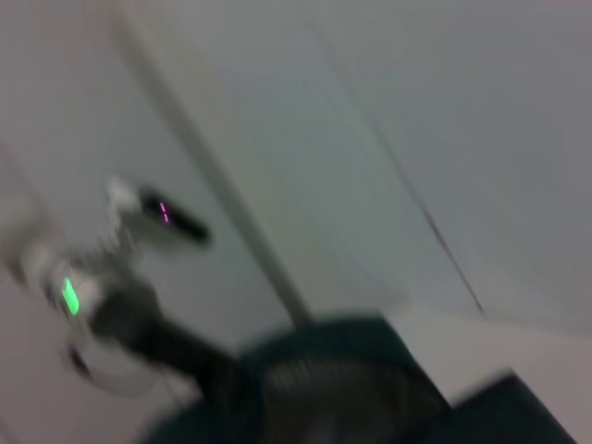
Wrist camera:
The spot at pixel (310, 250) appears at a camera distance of 105.2 centimetres.
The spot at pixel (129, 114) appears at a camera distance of 130.0 centimetres.
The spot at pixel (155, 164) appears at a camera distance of 131.9 centimetres.
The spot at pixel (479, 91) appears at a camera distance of 45.7 centimetres.
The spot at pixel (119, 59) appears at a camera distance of 128.7 centimetres.
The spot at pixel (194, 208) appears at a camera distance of 134.1 centimetres.
